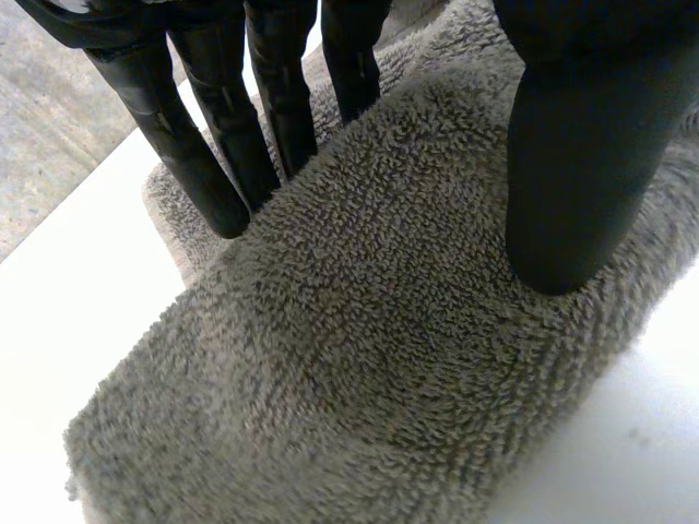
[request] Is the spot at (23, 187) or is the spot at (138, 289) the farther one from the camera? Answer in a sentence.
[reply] The more distant is the spot at (23, 187).
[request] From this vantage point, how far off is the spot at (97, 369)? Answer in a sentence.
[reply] The depth is 31.2 cm.
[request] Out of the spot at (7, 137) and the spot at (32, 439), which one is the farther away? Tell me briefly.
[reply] The spot at (7, 137).
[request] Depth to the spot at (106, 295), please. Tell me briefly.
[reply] Roughly 36.5 cm from the viewpoint.
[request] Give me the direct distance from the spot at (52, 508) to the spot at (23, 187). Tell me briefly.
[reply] Straight line: 39.3 cm.
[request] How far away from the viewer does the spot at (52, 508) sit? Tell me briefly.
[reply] Depth: 25.3 cm.
